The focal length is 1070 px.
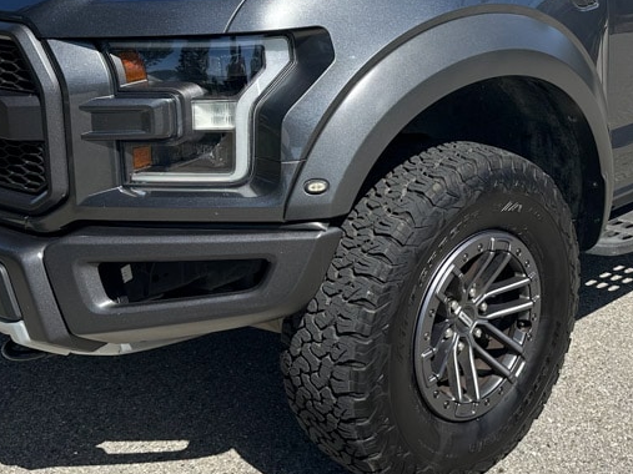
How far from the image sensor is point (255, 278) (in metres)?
2.48

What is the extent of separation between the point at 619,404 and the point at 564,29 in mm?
1197

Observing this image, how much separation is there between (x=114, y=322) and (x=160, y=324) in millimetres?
99

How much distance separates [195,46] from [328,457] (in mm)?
1188

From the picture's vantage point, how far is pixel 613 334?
12.3 feet

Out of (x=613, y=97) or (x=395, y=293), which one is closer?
(x=395, y=293)

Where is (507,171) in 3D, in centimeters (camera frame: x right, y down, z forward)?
(48, -16, 268)

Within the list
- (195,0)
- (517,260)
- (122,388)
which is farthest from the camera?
(122,388)

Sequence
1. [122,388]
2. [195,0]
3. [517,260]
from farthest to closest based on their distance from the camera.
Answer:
[122,388]
[517,260]
[195,0]

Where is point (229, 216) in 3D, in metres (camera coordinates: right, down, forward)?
(-0.19, -0.05, 2.38)

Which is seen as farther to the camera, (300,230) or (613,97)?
(613,97)

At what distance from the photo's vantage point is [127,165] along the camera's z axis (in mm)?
2385

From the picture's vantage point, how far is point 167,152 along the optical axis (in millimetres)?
2385

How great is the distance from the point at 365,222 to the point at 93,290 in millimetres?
616

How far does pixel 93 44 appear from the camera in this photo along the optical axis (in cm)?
233

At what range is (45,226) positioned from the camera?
246 centimetres

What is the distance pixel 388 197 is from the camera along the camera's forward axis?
2.52 meters

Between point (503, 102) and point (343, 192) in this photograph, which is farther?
point (503, 102)

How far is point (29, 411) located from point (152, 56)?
1558 mm

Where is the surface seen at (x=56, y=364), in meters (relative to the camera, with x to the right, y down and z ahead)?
(-0.86, 0.42, 3.79)

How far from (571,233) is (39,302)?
1.39 metres

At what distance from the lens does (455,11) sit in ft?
8.41

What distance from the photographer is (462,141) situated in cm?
278
